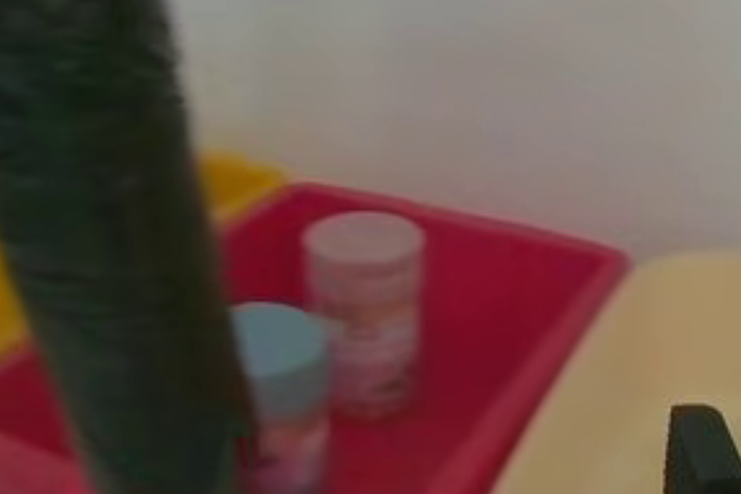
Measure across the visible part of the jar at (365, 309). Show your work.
Physical size ≈ 8.7 cm
Edge pixels: (365, 211), (365, 417)
Size in pixels = 417 − 211 = 206 px
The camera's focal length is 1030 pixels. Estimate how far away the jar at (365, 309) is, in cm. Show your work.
Depth = focal length × physical size / size in pixels = 1030 × 8.7 / 206 = 43.5 cm
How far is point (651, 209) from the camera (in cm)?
49.6
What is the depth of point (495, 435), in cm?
32.4
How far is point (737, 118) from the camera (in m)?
0.46
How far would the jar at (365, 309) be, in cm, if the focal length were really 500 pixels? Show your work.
Depth = focal length × physical size / size in pixels = 500 × 8.7 / 206 = 21.1 cm
